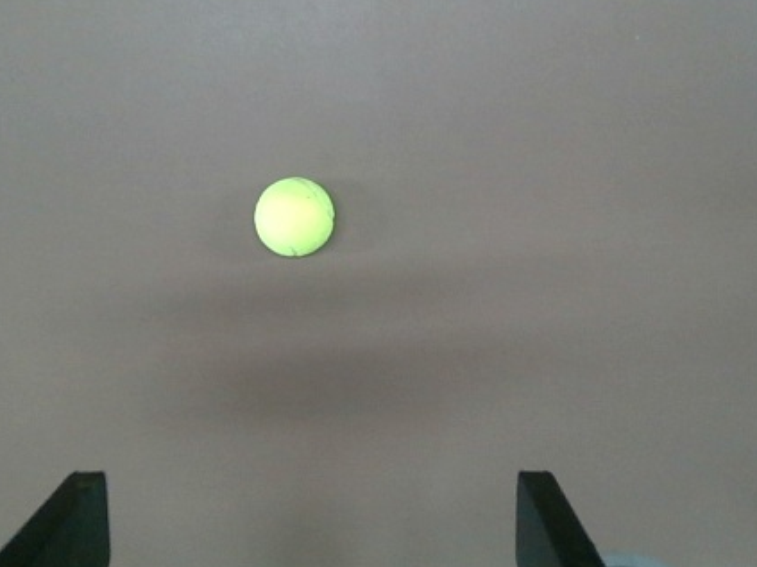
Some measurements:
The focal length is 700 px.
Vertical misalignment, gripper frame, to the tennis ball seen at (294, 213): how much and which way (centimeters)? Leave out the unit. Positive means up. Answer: 3.2
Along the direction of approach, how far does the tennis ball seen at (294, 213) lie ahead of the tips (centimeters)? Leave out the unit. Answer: 40.9
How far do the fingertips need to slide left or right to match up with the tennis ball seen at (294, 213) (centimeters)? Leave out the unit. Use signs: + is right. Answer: -4.3
